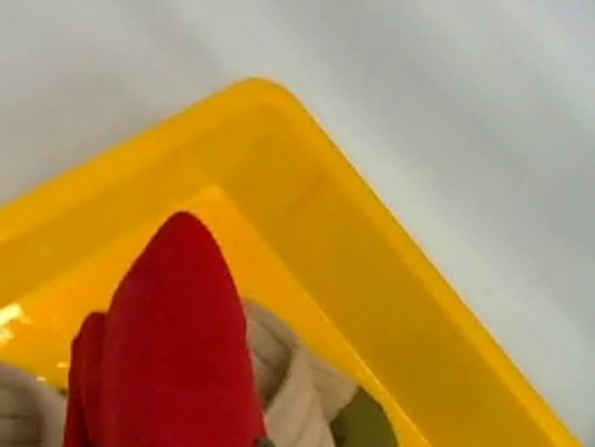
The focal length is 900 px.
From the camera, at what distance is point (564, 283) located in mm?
483

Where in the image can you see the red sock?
[176,384]

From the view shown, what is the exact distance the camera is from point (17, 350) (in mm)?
330

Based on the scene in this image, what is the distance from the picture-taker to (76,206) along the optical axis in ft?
1.03

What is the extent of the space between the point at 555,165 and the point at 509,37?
0.287 ft

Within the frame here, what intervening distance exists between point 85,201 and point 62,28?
5.21 inches

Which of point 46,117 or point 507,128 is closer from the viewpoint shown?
point 46,117

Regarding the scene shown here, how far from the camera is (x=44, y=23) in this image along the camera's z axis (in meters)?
0.41

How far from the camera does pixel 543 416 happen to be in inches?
13.98

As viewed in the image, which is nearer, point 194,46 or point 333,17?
point 194,46

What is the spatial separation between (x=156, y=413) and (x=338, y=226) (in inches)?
10.60

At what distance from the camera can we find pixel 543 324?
0.46 m

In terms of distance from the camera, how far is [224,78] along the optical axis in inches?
17.54

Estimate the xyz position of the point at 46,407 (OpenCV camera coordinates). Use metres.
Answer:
(-0.076, 0.055, 0.263)

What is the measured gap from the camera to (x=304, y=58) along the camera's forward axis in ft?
1.56

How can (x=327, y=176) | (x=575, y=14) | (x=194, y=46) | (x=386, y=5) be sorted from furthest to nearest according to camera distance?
(x=575, y=14), (x=386, y=5), (x=194, y=46), (x=327, y=176)

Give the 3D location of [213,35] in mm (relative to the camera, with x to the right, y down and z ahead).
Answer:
(-42, -91, 456)

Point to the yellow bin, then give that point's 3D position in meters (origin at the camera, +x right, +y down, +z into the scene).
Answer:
[493,407], at (0.080, 0.075, 0.364)

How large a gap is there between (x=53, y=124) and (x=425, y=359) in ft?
0.62
